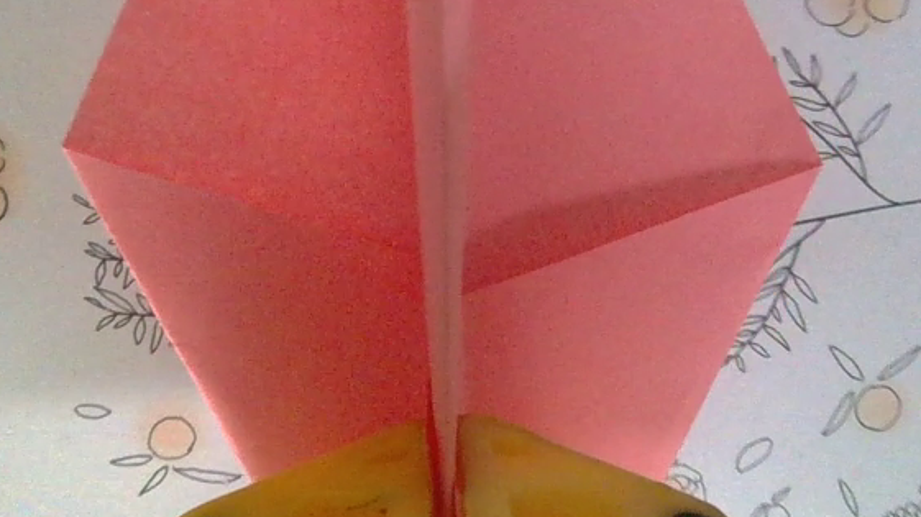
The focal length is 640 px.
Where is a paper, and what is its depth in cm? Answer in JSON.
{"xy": [429, 123], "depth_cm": 8.6}
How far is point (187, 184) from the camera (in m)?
0.080
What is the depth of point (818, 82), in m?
0.114
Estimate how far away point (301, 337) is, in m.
0.086
